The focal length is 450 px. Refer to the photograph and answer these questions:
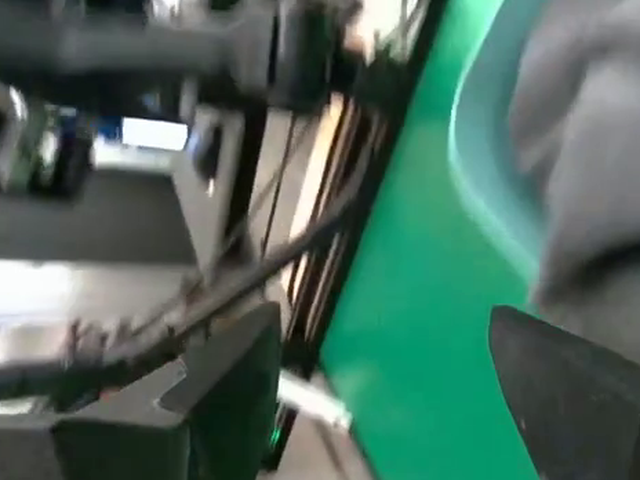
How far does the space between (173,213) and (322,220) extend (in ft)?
9.162

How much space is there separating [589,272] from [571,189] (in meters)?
0.029

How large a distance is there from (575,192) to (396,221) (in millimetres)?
306

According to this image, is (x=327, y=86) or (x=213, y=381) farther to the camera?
(x=327, y=86)

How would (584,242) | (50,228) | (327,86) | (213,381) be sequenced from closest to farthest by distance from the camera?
(213,381) < (584,242) < (327,86) < (50,228)

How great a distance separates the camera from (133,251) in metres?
2.827

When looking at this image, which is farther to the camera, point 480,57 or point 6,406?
point 6,406

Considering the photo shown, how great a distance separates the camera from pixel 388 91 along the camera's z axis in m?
0.439

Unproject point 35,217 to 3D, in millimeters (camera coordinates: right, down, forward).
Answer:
(-1709, -137, 2782)

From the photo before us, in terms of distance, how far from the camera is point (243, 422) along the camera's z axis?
8.0 cm

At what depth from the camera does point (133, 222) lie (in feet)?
9.687

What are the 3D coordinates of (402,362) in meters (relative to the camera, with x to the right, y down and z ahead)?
(0.082, 0.121, 0.438)

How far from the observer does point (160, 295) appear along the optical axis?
327.3 cm

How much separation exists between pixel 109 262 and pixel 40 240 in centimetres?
39.8

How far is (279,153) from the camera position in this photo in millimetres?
736

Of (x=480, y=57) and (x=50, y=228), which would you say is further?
(x=50, y=228)

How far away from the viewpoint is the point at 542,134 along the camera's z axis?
0.181 metres

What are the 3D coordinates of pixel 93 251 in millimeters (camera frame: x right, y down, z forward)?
(-1350, 70, 2747)

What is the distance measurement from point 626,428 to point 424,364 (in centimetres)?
36.3

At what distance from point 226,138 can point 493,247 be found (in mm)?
610

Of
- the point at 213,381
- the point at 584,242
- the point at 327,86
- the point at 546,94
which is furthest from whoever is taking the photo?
the point at 327,86

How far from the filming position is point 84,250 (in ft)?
8.984

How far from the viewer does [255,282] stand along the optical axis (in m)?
0.503
